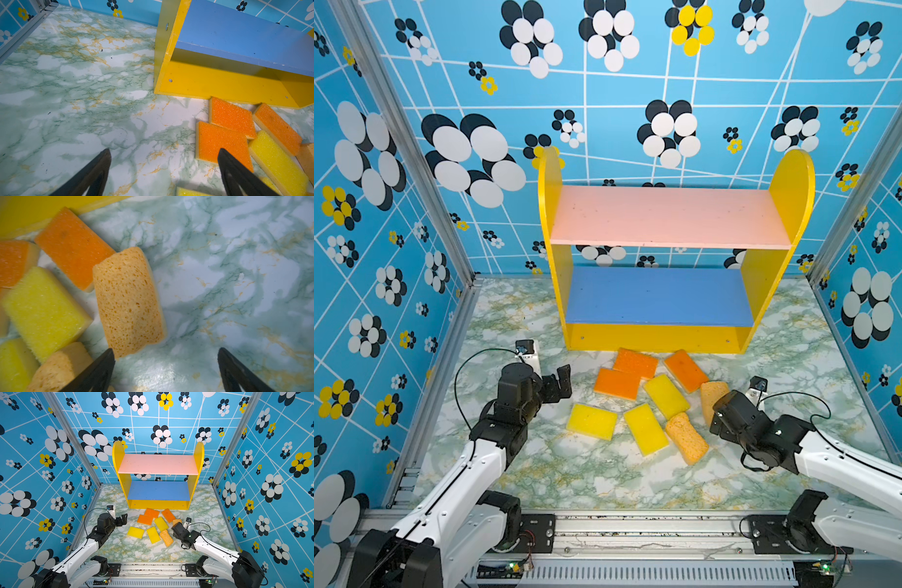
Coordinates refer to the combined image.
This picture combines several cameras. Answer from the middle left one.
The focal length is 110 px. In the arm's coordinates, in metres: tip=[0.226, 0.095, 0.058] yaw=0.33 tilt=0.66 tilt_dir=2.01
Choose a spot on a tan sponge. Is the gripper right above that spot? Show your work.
Tan sponge: at (127, 301)
Where the gripper would land: (165, 340)
Gap right in the image: about -0.042 m
Gap up in the image: about 0.046 m
Image right, in the arm's axes = (cos(yaw), sin(yaw)) = (cos(0.33), sin(0.33)) = (0.946, 0.324)
Image up, in the arm's axes = (-sin(yaw), cos(yaw)) = (-0.324, 0.946)
Move = gap right * image right + gap up * image up = -0.042 * (0.946, 0.324) + 0.046 * (-0.324, 0.946) = (-0.055, 0.030) m
Goal = tip + move = (0.226, 0.095) + (-0.055, 0.030) = (0.171, 0.125) m
Distance to move = sqrt((-0.055)^2 + 0.030^2) = 0.063 m
Lined up (within 0.02 m)? 0.063 >= 0.02, so no
